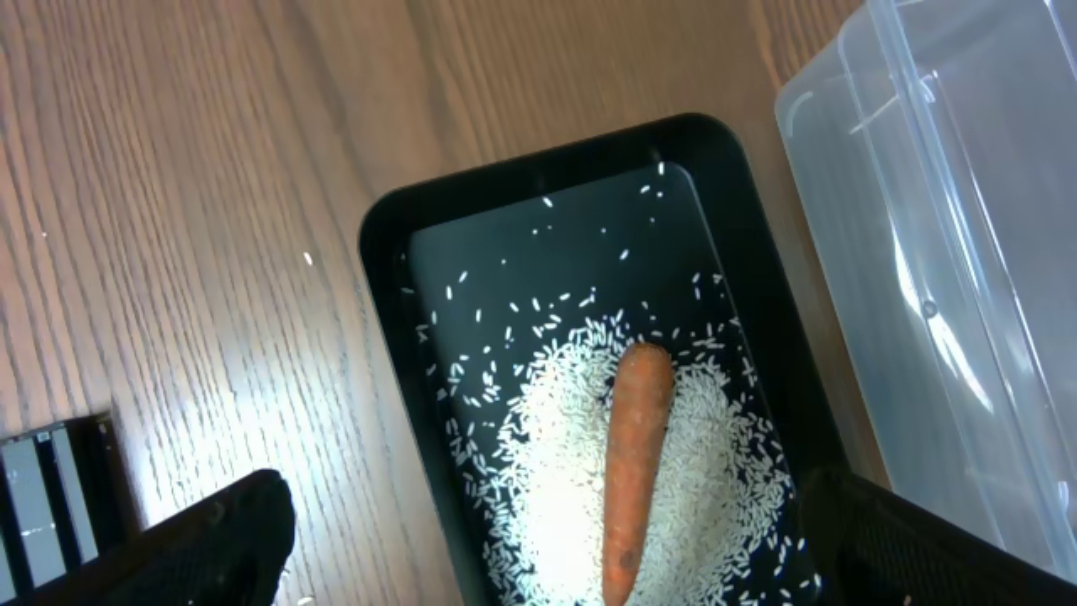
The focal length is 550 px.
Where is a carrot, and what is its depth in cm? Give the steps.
Pixel: (645, 371)
Edges: (606, 471), (655, 479)
Size in the image = √((655 − 606)² + (479 − 471)²) = 50 px
Physical size ≈ 2.3 cm
Distance = focal length × physical size ÷ size in the image = 550 × 2.3 ÷ 50 = 25.3 cm
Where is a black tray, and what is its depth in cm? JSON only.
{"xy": [468, 221], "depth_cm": 28.1}
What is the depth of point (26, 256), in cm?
25.5
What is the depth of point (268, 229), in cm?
27.0
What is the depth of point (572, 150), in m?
0.264
